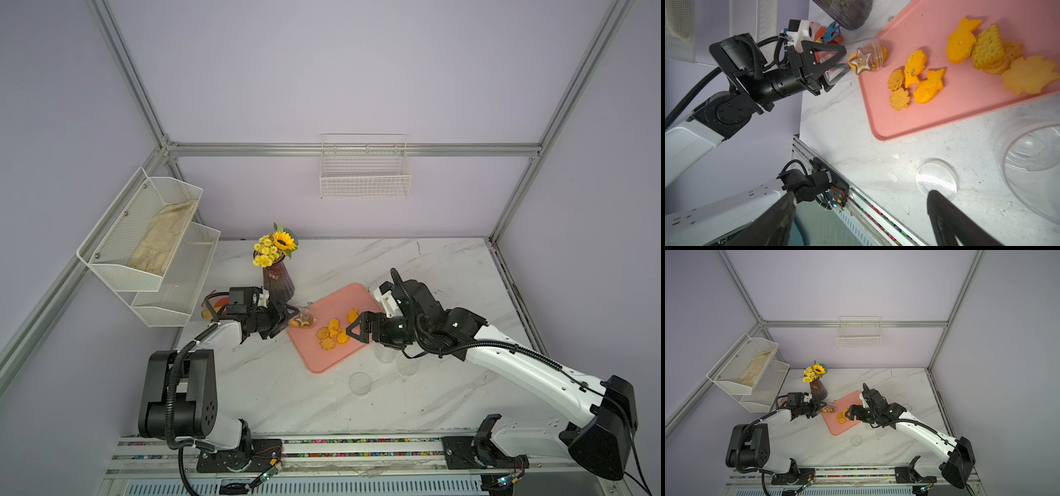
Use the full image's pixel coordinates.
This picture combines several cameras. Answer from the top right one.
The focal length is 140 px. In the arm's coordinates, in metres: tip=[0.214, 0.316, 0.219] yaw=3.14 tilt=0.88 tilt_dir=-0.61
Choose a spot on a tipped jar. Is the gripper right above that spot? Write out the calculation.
Tipped jar: at (868, 55)
Where the gripper would land: (944, 152)
Error right in the image ≈ -0.114 m
Error up in the image ≈ 0.167 m
Image right, in the arm's axes = (cos(yaw), sin(yaw)) = (cos(3.14), sin(3.14)) = (-1.000, 0.002)
Image up, in the arm's axes = (-sin(yaw), cos(yaw)) = (-0.002, -1.000)
Move = error right × image right + error up × image up = -0.114 × (-1.000, 0.002) + 0.167 × (-0.002, -1.000) = (0.114, -0.167) m
Target = tip + move = (0.214, 0.316) + (0.114, -0.167) = (0.328, 0.149) m
Distance to move = √(0.114² + (-0.167)²) = 0.202 m
Lined up (within 0.02 m)? 0.202 ≥ 0.02, so no
